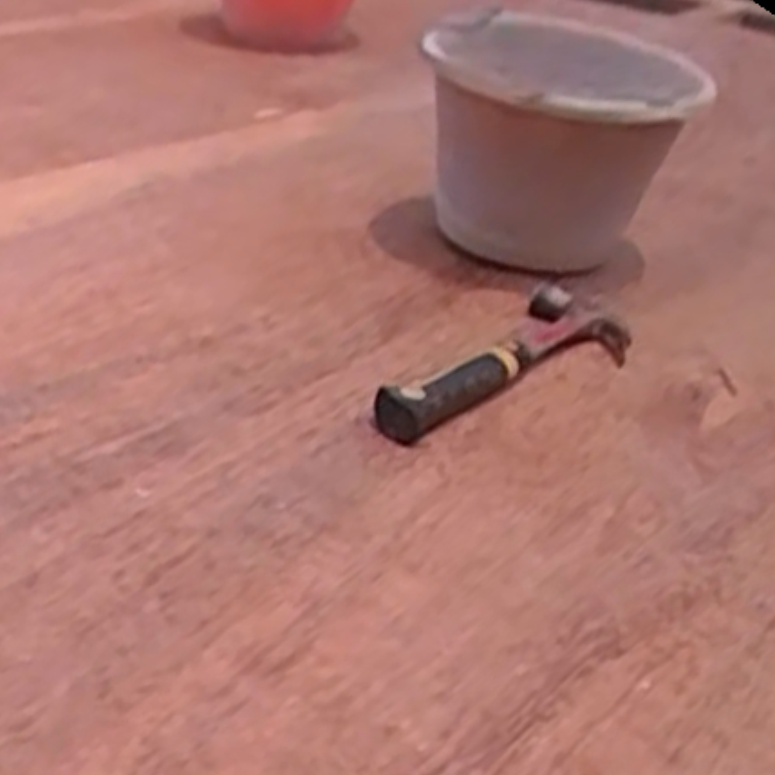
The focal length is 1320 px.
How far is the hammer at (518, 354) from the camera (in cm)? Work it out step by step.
Opposite edges: (372, 414), (624, 320)
Physical size across the view ≈ 18.0 cm
Apparent size = sqrt((624 - 372)^2 + (414 - 320)^2) = 269 px
Distance from the camera = focal length * physical size / apparent size = 1320 * 18.0 / 269 = 88.3 cm
